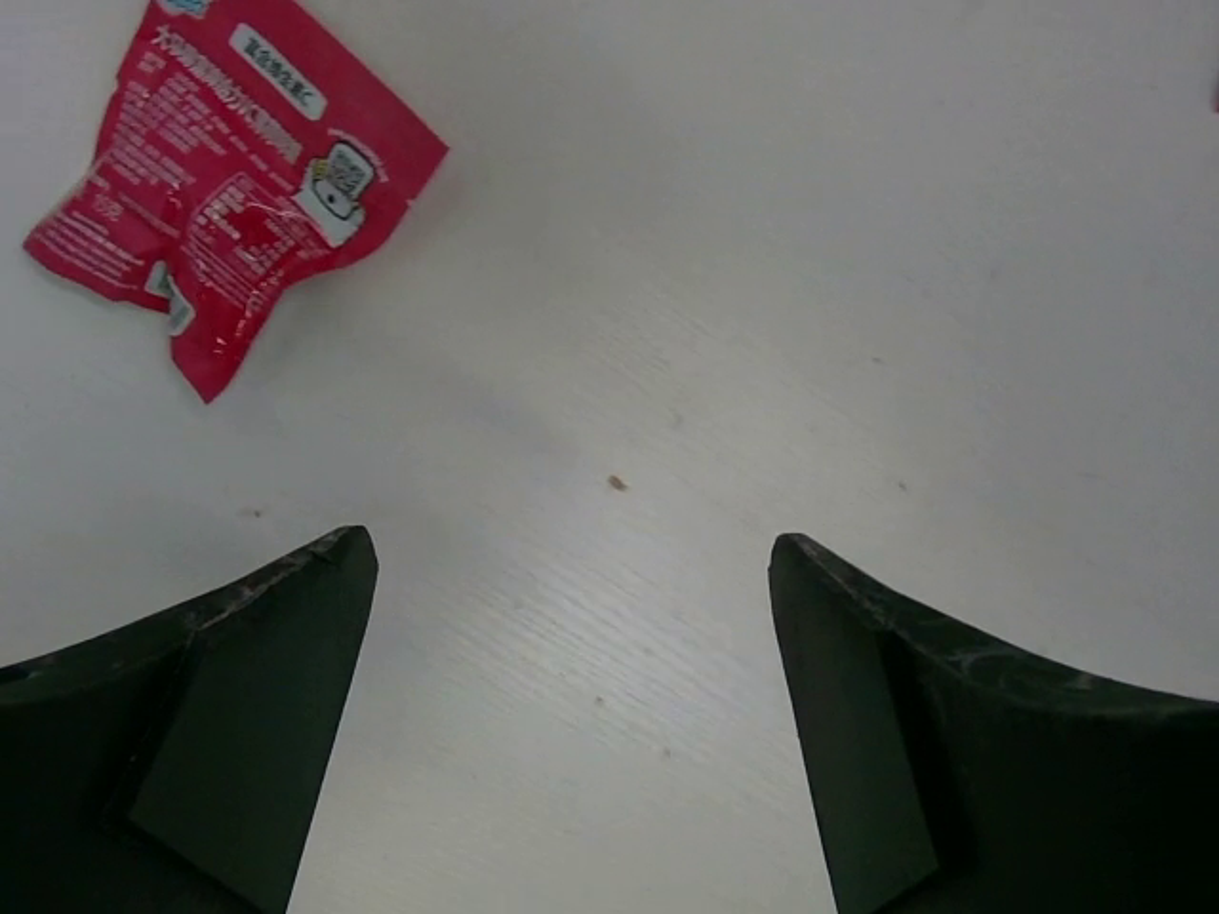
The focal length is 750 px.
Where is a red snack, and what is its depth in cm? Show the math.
Position in the image: (219, 181)
Edge pixels: (118, 302), (336, 38)
Span in pixels = √((336 − 118)² + (302 − 38)²) = 342 px
True span ≈ 9.9 cm
Distance = focal length × true span / span in pixels = 750 × 9.9 / 342 = 21.7 cm
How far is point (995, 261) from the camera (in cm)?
26.3
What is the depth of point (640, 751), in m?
0.275
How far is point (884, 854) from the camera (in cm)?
9.2
